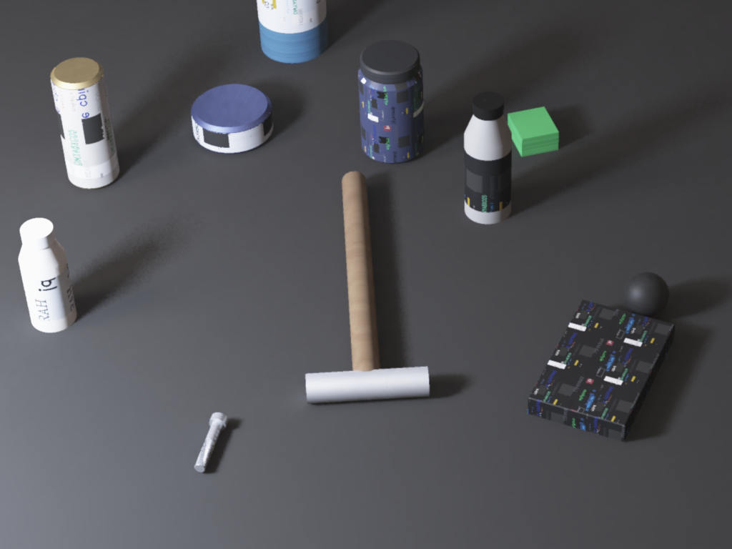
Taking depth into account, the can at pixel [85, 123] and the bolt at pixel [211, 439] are 0.4 metres apart.
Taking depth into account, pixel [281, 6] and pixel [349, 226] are 0.3 metres apart.
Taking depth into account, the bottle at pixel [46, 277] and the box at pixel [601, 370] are 0.5 metres apart.
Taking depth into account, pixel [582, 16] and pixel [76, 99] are 0.6 metres apart.
